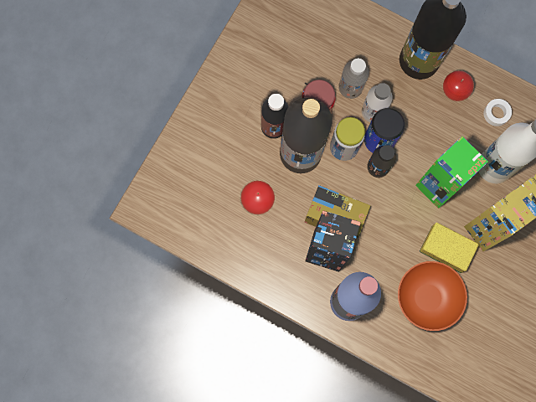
Question: Is the breadth of the bowl smaller than 0.09 m? True or false?
Answer: False

Question: Is the breadth of the roll of tape smaller than 0.045 m? True or false?
Answer: False

Question: Guess how far the bowl is from the lens. Use m. Number only.
Answer: 1.77

Question: Quick check: how far is the jar at (347, 138) from the box at (450, 172) (m)? Number only.
Answer: 0.22

